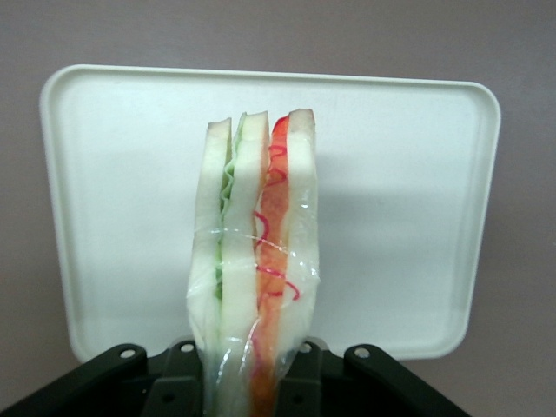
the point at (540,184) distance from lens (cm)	32.1
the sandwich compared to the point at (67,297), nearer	sandwich
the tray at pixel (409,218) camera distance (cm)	31.5
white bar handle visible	NO
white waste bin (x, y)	Can't see any white waste bin
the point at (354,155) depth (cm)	29.7
